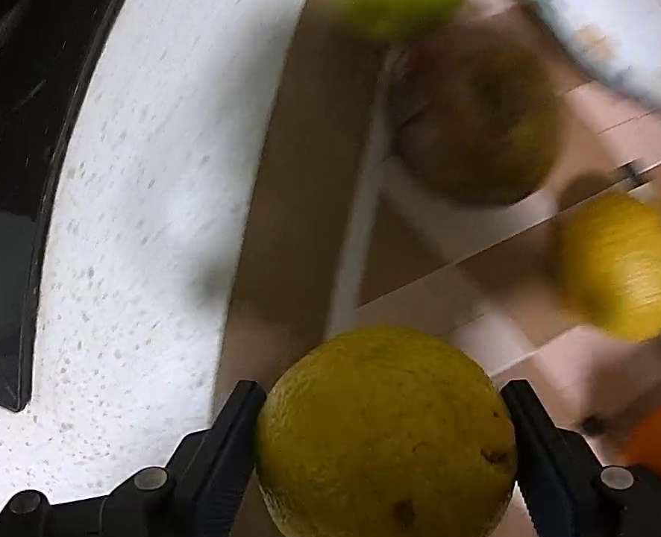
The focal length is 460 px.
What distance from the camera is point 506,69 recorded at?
119 mm

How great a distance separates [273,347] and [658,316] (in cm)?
14.1

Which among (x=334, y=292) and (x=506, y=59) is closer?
(x=506, y=59)

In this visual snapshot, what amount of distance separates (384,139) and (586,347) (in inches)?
4.84

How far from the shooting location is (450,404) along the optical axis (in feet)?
0.264

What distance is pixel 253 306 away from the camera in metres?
0.172

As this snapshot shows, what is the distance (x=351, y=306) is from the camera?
0.172 metres

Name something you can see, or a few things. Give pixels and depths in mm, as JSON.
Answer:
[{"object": "white speckled counter", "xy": [138, 133], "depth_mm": 174}, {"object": "yellow-green citrus fruit", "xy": [384, 462], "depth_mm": 74}]

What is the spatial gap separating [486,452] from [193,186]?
143 millimetres

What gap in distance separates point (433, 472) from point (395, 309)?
10.1 centimetres

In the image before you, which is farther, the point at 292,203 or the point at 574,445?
the point at 292,203

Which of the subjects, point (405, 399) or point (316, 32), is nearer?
point (405, 399)

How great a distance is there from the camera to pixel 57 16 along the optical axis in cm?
16.9

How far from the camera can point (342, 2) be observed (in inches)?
5.63

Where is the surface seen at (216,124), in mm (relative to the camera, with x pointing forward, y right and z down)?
(174, -47, -57)

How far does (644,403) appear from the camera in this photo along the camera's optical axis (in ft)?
0.566

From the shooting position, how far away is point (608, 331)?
0.458ft

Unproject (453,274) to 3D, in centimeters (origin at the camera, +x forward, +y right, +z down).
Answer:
(17.3, 4.8, 0.3)
